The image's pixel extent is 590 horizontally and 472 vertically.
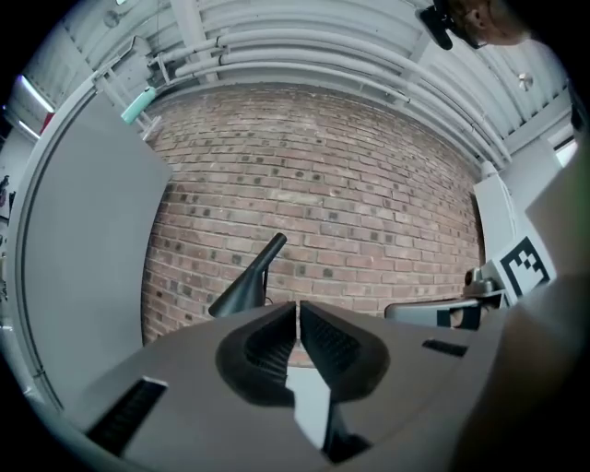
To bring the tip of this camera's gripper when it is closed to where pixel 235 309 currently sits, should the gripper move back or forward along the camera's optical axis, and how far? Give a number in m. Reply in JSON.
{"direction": "forward", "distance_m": 0.198}

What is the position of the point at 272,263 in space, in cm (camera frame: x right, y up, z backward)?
(-8.7, -10.7, -51.9)

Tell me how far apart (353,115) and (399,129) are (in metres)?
0.39

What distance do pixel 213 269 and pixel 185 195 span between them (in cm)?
38.5

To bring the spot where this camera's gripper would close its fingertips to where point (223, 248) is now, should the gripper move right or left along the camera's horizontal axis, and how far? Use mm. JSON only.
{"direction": "left", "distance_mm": 294}

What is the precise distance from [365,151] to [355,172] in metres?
0.19

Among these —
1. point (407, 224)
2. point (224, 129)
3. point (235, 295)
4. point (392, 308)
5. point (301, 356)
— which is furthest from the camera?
point (224, 129)

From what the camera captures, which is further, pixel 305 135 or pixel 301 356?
pixel 305 135

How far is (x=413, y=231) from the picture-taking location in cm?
57.9

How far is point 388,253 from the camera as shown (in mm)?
550

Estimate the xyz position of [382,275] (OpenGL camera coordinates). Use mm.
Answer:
(371, -172, -530)

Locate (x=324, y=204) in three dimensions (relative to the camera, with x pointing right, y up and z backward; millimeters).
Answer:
(122, 132, -579)

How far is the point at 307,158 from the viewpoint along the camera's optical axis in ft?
2.05

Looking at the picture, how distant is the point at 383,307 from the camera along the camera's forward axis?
1.644ft

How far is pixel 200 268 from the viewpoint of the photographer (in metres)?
0.49

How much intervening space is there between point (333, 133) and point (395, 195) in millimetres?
485

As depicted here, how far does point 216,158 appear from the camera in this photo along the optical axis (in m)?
0.60

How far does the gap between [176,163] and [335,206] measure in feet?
2.88

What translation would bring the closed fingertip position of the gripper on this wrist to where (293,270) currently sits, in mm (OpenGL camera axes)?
(-15, -81, -408)

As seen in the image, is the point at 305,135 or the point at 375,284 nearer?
the point at 375,284

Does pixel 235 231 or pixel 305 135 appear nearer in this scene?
pixel 235 231

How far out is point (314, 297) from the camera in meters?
0.50

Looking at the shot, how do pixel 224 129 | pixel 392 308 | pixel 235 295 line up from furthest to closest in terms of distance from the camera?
pixel 224 129
pixel 235 295
pixel 392 308

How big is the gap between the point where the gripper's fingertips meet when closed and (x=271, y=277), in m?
0.42

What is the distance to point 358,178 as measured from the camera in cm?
61.8

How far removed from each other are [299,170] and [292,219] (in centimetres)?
24.5

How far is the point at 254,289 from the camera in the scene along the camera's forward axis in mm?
353
